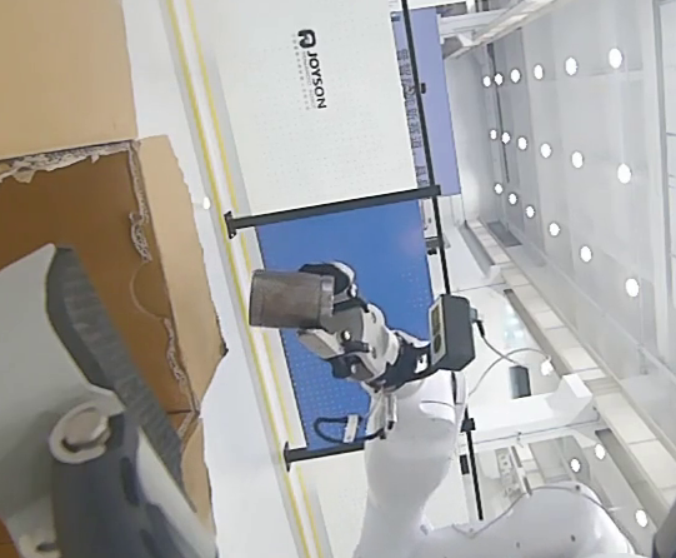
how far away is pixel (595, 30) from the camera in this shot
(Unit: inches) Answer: About 263.7 inches
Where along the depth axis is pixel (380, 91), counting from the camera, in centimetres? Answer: About 286.4 centimetres
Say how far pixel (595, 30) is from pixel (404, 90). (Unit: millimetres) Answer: About 5122 millimetres
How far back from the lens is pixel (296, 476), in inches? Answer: About 135.2 inches
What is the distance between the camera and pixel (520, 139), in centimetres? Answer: About 812.9 centimetres
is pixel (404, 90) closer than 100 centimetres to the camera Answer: No
